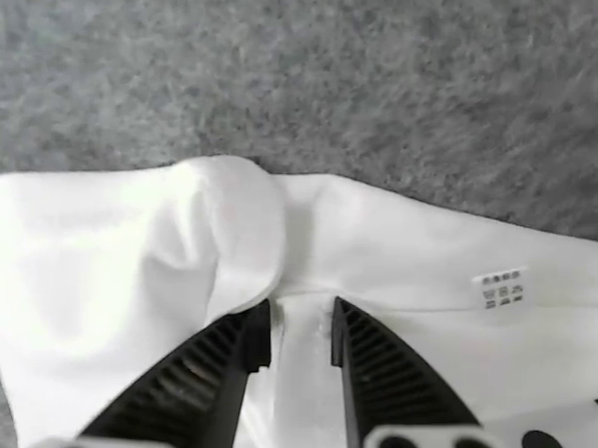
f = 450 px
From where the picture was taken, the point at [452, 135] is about 111 mm away.
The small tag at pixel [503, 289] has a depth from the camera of 119 mm.
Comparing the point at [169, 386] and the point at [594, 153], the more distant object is the point at [594, 153].
